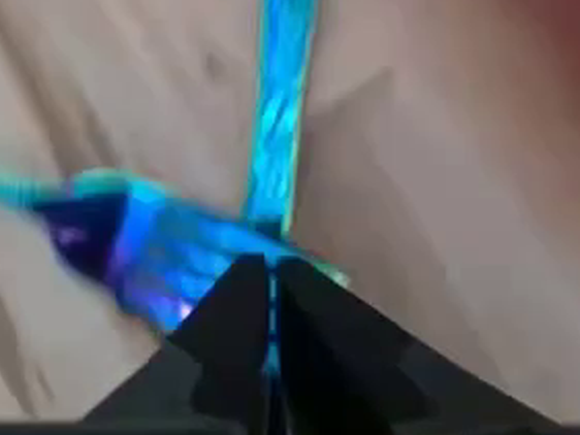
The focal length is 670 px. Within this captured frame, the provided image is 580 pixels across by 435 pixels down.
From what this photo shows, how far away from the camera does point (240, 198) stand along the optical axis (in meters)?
0.149

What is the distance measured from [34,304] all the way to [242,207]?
5.1cm

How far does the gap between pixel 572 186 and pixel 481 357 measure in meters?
0.042

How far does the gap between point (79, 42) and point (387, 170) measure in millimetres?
77

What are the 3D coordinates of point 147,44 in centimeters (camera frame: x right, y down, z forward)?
(-3.3, -4.0, 15.1)

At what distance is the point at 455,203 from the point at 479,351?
32 mm

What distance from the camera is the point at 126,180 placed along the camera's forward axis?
0.148 meters

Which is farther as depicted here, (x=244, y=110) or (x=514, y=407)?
(x=244, y=110)

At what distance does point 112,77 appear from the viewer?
0.150m

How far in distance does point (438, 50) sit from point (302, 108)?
34 millimetres

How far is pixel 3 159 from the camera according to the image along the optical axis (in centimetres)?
14.8

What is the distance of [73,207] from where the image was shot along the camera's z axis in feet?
0.471

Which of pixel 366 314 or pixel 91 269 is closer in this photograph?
pixel 366 314

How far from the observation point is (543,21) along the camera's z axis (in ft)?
0.507

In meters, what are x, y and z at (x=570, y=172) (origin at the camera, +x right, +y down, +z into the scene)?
(0.060, -0.010, 0.152)

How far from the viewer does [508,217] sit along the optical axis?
0.494 feet

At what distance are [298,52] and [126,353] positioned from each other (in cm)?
7.6

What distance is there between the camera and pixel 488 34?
0.154 meters

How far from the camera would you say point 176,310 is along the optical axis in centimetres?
14.2

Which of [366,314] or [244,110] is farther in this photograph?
[244,110]

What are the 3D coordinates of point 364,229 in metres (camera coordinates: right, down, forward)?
(0.016, 0.002, 0.149)
